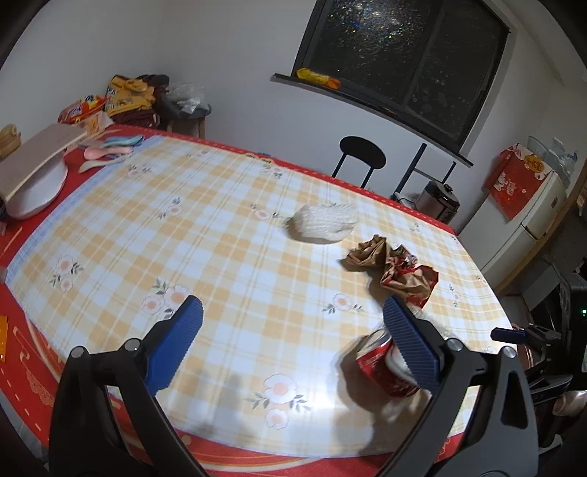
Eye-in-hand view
What depth would a depth sensor at the camera report for point (296, 358)? Answer in cm.

That's 25.0cm.

Estimate the camera's range to point (211, 306). Answer in cm.

26.7cm from the camera.

How far away from the viewer does point (313, 231) sit? Answer in cm.

Roughly 38.6cm from the viewpoint.

Is point (420, 108) at a shallower depth than point (470, 211)? Write 1 for yes and 0 for no.

1

Can you tell me which is farther away, point (408, 106) or point (193, 107)?

My answer is point (408, 106).

